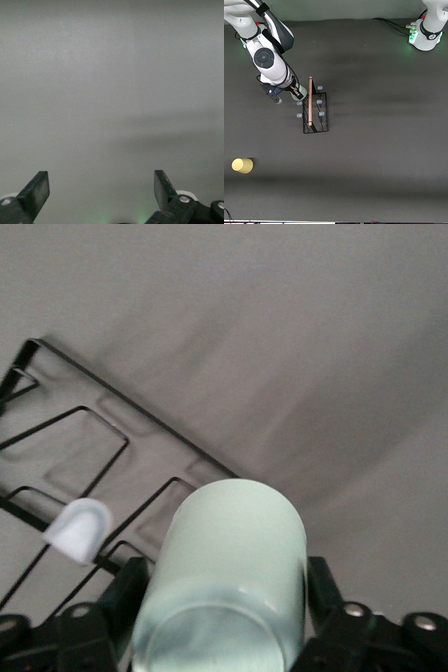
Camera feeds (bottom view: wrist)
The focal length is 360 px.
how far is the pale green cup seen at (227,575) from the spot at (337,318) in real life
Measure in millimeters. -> 222 mm
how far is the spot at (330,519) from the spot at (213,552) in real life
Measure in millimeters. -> 206 mm
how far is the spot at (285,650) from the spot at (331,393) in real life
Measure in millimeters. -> 210 mm
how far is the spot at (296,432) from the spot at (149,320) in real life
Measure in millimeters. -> 142 mm
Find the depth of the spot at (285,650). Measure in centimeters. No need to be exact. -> 12 cm
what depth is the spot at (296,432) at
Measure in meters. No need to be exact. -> 0.29 m
